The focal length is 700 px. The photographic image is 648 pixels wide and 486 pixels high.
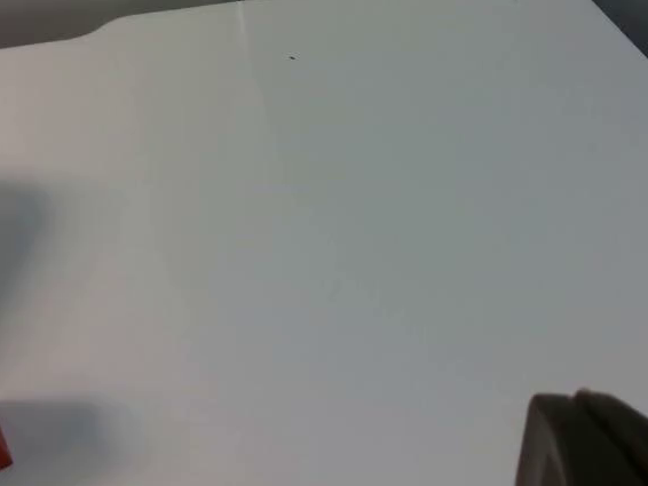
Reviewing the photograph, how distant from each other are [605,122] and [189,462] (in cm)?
44.1

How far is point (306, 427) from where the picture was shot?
16.36 inches

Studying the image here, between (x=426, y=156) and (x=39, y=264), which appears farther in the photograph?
(x=426, y=156)

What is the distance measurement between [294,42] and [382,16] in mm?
100

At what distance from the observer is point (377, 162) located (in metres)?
0.573

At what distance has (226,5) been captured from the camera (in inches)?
29.07

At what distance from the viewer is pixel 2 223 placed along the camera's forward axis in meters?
0.528

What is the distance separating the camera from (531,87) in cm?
64.0

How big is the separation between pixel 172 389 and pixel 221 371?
0.032 m

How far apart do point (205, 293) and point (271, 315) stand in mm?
51

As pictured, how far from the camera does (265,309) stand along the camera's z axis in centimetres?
47.4

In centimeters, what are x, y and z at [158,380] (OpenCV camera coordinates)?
(-10.4, 8.7, 43.7)

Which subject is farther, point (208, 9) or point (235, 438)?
point (208, 9)

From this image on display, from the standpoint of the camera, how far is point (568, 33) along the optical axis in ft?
2.288

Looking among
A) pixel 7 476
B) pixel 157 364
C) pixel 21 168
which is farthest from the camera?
pixel 21 168

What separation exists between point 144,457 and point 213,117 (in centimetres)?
31.6

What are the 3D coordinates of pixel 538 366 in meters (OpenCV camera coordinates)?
(0.135, 0.078, 0.443)

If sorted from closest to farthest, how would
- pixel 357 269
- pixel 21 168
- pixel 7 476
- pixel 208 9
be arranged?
pixel 7 476, pixel 357 269, pixel 21 168, pixel 208 9

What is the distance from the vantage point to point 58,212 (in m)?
0.536

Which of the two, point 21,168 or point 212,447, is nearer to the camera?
point 212,447

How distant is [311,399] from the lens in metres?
0.428

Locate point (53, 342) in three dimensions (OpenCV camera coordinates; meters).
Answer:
(-0.178, 0.066, 0.456)

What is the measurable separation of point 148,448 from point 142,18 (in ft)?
1.568
